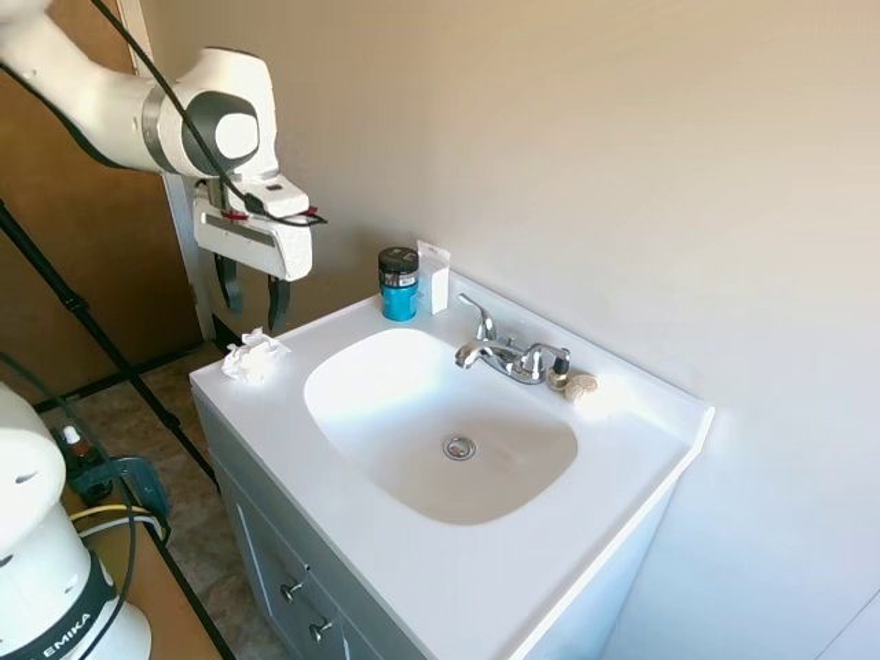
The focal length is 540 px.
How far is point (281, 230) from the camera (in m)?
0.635
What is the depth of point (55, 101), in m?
0.509
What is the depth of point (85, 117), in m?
0.535
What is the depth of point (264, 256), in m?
0.676
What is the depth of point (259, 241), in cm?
67.3
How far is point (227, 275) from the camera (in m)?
0.750
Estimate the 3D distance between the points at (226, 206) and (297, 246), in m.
0.098
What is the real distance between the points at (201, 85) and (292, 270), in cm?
21.7
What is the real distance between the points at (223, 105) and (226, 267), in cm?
26.1
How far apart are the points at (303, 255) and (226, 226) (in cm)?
12.6
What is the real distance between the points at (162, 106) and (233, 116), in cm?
6.4
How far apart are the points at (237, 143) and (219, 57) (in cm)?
9.9
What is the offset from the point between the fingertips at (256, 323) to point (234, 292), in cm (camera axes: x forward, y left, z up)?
-0.1, 3.1, 4.5
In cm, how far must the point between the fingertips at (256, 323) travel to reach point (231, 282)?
6.7
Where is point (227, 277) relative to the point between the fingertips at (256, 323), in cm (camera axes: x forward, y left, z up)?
-1.7, 3.5, 6.5
